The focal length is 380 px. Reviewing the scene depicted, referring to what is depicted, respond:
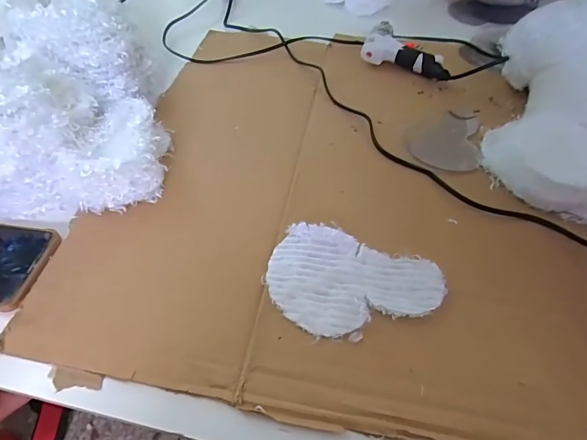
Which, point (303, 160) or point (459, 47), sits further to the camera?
point (459, 47)

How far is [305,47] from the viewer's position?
570 millimetres

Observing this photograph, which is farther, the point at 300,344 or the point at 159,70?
the point at 159,70

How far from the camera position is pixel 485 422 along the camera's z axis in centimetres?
25.6

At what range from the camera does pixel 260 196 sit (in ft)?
1.277

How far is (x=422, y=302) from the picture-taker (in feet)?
0.997

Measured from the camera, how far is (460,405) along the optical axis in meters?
0.263

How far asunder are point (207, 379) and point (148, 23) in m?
0.559

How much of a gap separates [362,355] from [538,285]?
173 mm

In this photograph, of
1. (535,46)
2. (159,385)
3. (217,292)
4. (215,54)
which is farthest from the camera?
(215,54)

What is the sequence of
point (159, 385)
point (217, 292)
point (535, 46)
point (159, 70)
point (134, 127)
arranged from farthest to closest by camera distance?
point (159, 70), point (535, 46), point (134, 127), point (217, 292), point (159, 385)

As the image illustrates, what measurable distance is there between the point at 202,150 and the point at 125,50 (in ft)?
0.489

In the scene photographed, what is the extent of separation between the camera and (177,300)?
1.025ft

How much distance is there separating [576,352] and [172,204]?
1.205 ft

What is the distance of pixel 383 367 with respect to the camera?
0.279 m

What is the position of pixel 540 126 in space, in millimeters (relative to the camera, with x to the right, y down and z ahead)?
(274, -105, 422)

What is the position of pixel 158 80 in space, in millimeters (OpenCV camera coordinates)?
(-180, -185, 505)

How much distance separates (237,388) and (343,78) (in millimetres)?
415

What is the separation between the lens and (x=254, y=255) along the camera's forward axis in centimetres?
34.0

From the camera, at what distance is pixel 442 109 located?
0.486 meters

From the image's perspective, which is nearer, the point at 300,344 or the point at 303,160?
the point at 300,344

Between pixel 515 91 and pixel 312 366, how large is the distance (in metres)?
0.464

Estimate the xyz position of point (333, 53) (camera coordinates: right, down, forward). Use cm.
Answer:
(5.9, -24.7, 56.3)
